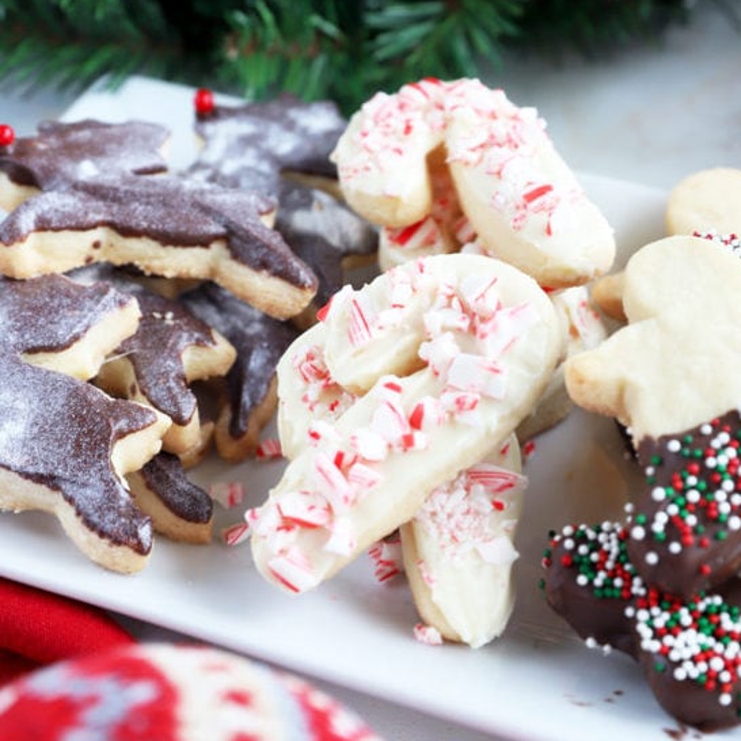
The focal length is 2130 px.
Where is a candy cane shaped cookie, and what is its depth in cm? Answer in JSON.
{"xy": [405, 407], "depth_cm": 37.9}
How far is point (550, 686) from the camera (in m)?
0.37
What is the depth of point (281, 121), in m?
0.47
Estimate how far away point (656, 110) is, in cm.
54.5
